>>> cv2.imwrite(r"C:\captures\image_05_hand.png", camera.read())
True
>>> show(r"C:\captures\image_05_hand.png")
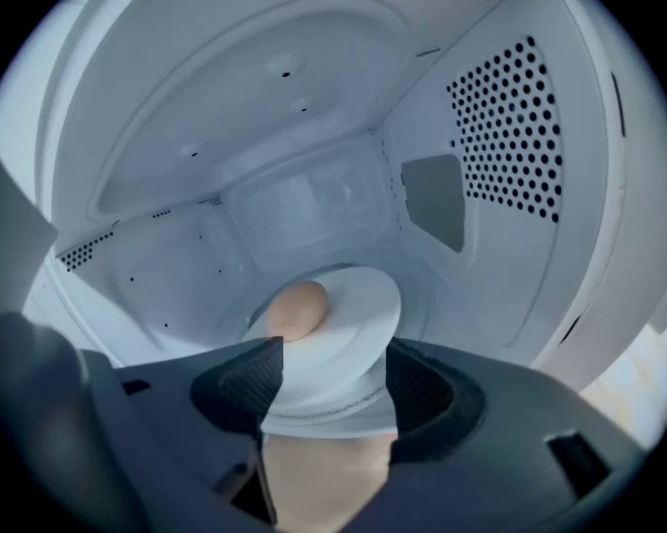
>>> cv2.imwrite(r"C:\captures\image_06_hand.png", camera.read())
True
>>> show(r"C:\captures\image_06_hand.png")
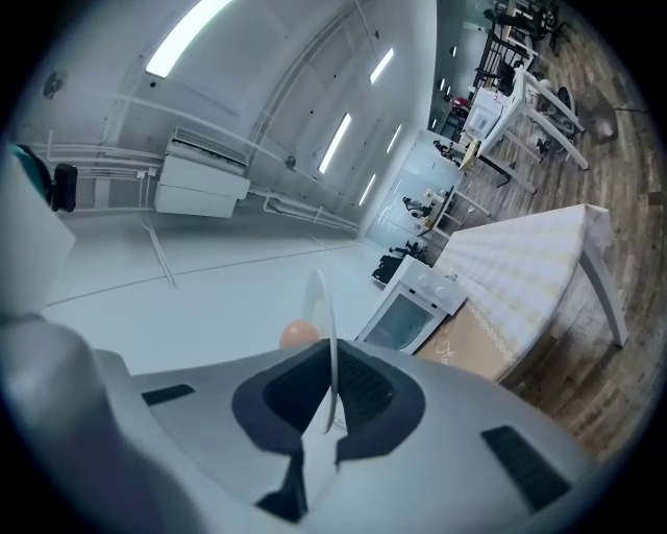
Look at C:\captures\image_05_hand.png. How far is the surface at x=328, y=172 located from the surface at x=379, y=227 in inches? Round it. 5
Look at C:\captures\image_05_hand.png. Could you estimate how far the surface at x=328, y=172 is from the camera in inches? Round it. 10
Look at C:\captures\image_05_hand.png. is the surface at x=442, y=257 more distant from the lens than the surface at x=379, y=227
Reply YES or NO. NO
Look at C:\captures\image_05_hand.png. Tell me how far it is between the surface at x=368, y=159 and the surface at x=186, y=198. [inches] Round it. 12
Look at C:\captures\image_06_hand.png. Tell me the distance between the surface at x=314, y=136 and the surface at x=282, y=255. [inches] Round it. 109
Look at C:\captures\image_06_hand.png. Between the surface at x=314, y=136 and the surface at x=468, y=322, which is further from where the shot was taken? surface at x=314, y=136
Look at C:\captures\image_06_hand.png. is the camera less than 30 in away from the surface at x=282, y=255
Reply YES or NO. NO
